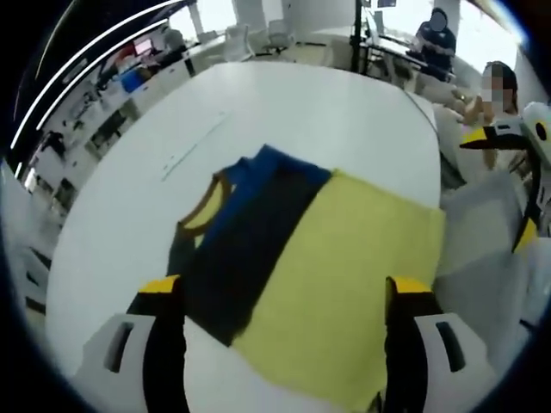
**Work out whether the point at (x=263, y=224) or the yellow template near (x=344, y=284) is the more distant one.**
I'd go with the point at (x=263, y=224).

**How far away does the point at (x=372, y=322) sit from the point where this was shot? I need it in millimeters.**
190 mm.

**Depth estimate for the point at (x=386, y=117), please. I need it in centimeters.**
39.7 cm from the camera.

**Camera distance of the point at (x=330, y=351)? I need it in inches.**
Looks like 7.0 in.

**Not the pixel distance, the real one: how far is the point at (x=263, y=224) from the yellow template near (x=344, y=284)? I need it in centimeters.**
Looks like 15.1 cm.

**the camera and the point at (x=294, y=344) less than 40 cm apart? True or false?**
True.

